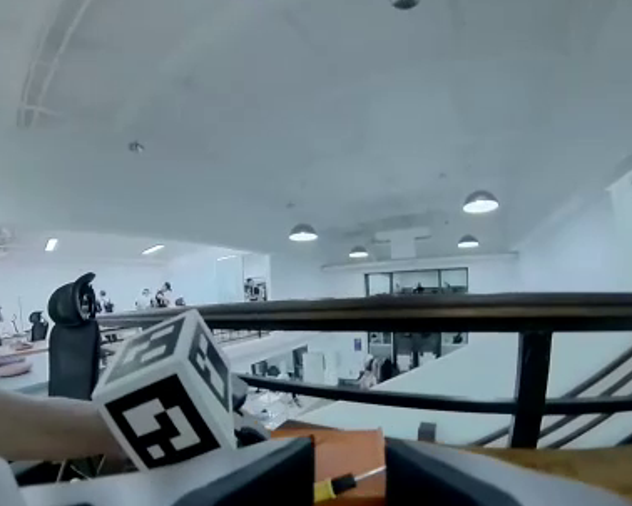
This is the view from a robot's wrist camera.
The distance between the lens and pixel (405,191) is 15 ft.
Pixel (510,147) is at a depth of 10 ft.
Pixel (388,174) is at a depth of 14 ft.
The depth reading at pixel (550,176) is 9 ft.
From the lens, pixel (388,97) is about 9 ft away.
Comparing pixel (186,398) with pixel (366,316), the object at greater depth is pixel (366,316).
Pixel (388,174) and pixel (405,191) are 2 ft apart.
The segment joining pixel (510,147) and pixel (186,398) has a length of 15 ft.
